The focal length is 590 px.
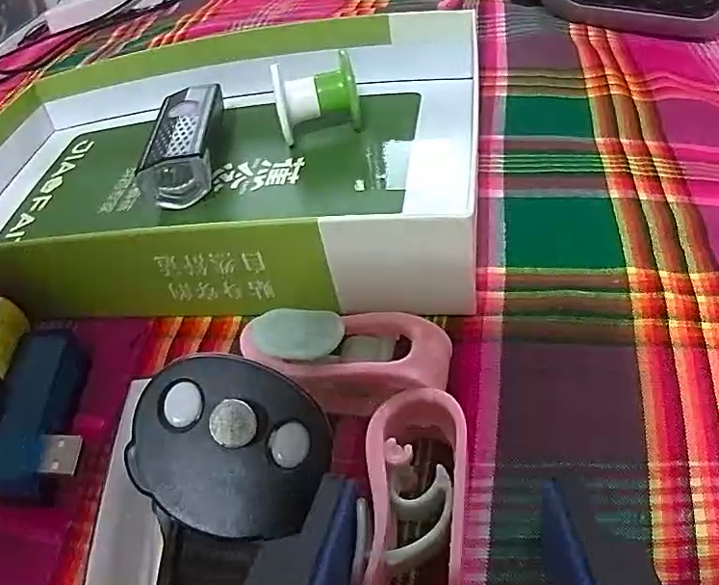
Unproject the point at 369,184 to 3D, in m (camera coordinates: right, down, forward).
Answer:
(0.003, -0.038, 0.207)

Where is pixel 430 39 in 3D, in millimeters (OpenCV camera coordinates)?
(28, -111, 243)

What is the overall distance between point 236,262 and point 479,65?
0.576 ft

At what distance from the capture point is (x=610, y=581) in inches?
2.92

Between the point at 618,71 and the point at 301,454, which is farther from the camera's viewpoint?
the point at 618,71

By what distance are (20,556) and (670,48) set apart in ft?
1.155

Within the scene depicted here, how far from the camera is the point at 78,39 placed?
45.1 cm

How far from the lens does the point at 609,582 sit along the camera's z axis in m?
0.074

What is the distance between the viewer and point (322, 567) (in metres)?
0.085

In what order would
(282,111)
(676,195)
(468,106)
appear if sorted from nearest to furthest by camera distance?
(676,195), (282,111), (468,106)

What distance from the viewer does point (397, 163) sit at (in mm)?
213

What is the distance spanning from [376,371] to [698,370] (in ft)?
0.273

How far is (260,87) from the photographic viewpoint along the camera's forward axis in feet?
0.889

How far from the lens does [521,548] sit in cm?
11.4

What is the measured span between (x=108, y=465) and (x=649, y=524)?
13.6cm

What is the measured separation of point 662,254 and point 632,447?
0.069 metres

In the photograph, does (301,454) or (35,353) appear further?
(35,353)

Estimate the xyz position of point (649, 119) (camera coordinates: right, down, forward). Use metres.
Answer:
(0.117, -0.074, 0.218)

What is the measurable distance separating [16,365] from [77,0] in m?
0.472

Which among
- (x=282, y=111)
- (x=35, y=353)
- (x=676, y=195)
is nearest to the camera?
(x=35, y=353)

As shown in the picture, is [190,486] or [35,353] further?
[35,353]

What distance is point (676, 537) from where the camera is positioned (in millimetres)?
106

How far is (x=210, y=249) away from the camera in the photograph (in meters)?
0.153
